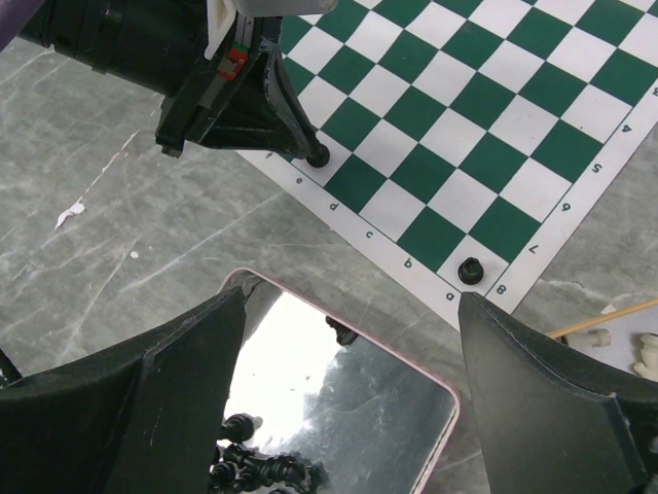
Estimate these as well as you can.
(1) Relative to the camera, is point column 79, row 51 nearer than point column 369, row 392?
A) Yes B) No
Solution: A) Yes
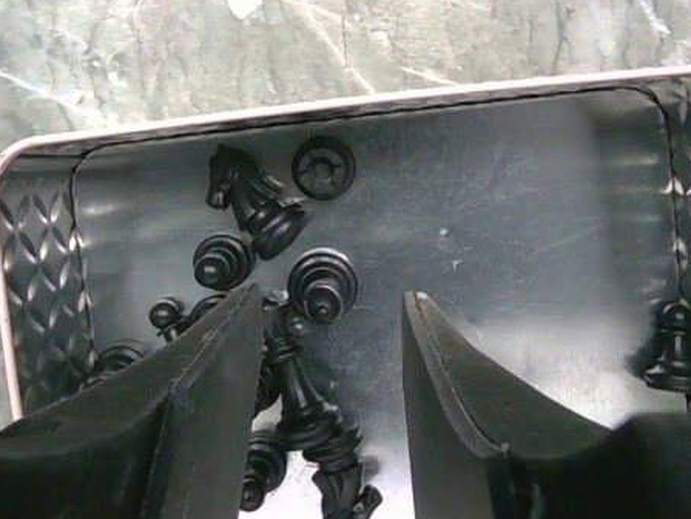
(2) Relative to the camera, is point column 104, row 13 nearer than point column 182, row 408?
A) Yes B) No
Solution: B) No
